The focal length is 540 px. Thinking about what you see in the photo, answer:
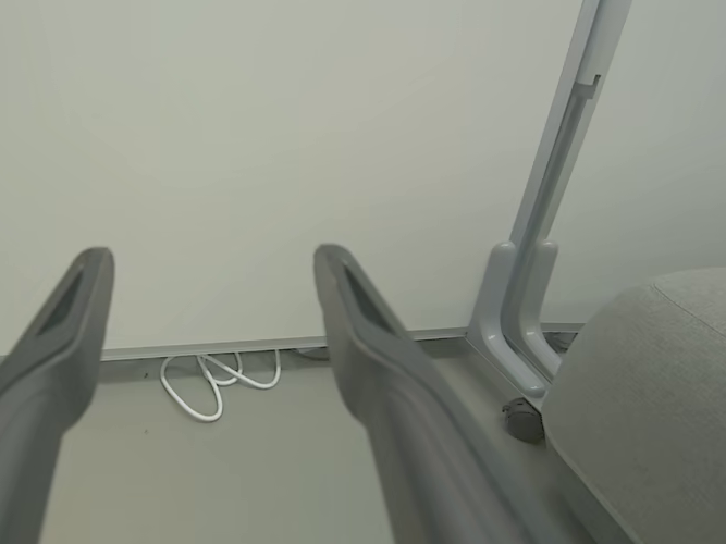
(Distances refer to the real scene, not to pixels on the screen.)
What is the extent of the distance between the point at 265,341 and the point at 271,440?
0.149m

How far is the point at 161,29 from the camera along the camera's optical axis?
562 mm

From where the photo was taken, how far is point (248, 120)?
2.158 feet

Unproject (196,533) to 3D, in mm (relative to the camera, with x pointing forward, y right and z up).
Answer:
(627, -195, -312)

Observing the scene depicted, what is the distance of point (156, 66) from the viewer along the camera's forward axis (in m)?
0.580

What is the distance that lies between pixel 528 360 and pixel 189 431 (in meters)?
0.577

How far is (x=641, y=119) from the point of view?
0.904m

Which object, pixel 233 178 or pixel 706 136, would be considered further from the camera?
pixel 706 136

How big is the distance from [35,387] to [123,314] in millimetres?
716

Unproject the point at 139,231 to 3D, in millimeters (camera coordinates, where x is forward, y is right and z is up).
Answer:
(672, -295, 53)

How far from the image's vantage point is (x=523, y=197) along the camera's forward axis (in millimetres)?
897

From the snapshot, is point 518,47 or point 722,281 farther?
point 518,47

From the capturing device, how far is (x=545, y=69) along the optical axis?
2.607 ft

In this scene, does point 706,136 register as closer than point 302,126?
No

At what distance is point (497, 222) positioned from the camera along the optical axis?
0.903m

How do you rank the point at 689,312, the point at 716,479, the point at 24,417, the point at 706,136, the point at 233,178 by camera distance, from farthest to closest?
the point at 706,136 > the point at 233,178 > the point at 689,312 > the point at 716,479 > the point at 24,417

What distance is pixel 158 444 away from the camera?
0.722 m

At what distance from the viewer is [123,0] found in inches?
20.87

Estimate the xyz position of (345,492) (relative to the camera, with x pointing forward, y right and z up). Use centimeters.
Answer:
(73.6, -2.5, -28.7)

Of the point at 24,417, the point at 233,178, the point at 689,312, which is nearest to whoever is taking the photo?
the point at 24,417

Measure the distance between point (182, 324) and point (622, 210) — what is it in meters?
0.741

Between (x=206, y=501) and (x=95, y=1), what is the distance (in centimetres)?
61.8

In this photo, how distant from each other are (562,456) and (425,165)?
15.85 inches
